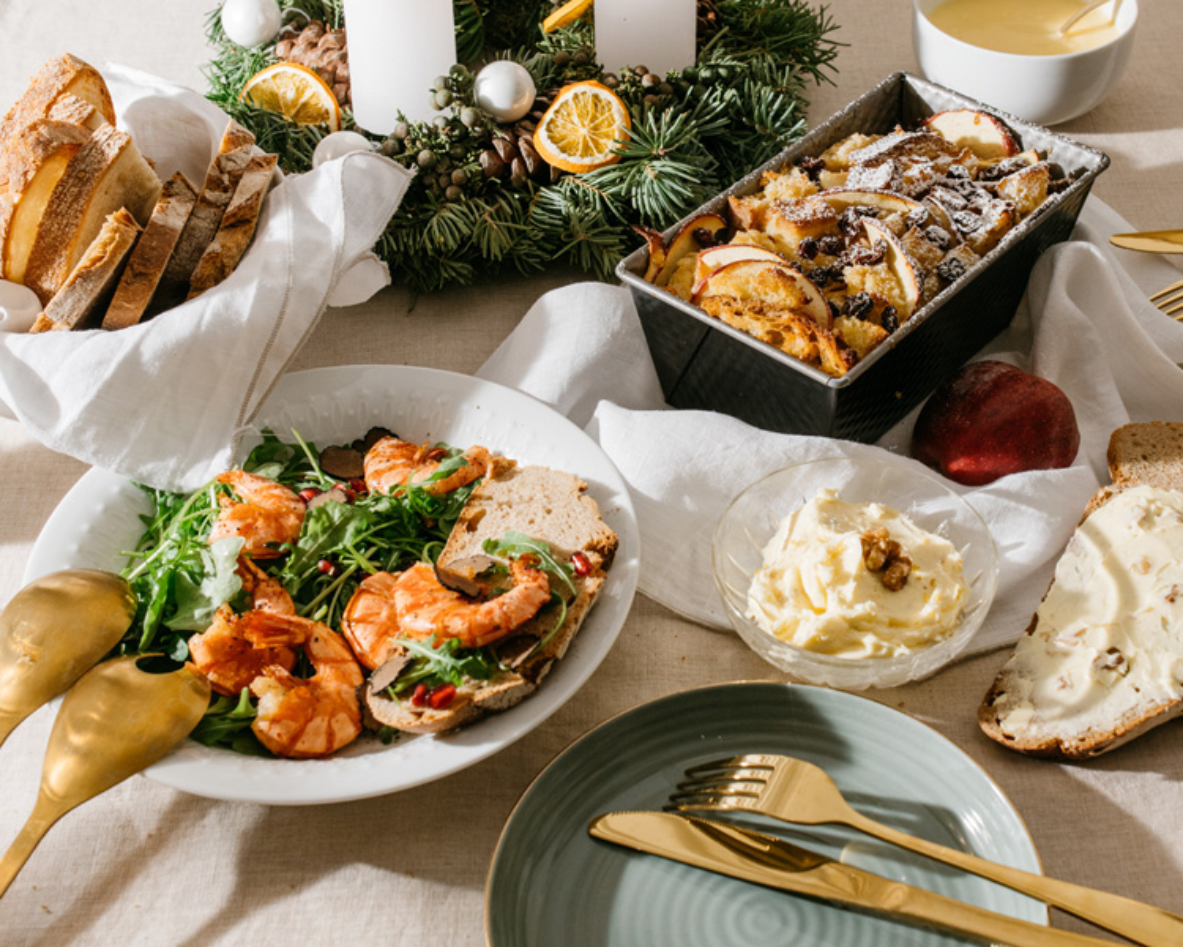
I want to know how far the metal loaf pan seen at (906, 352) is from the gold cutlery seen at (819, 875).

approximately 269 mm

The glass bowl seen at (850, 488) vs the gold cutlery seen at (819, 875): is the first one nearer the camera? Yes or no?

no

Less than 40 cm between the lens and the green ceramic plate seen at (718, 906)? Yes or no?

no

